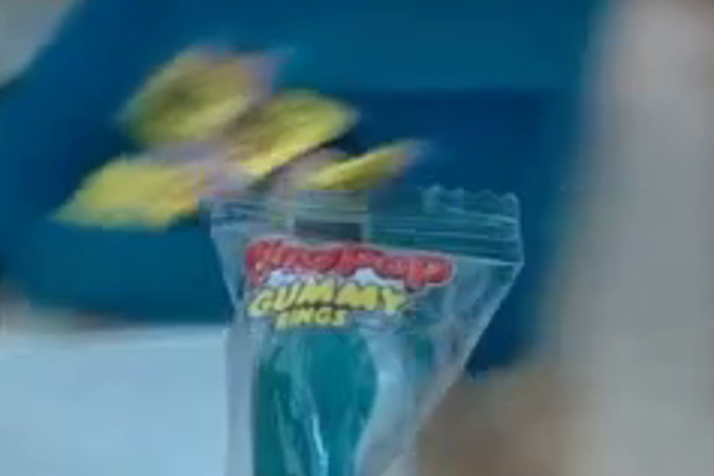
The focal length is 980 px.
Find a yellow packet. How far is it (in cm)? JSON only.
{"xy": [200, 91], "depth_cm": 48.6}
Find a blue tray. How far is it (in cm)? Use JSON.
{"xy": [435, 31], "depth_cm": 45.5}
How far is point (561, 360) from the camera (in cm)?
34.8
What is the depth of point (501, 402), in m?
0.343
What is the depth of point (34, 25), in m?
2.613
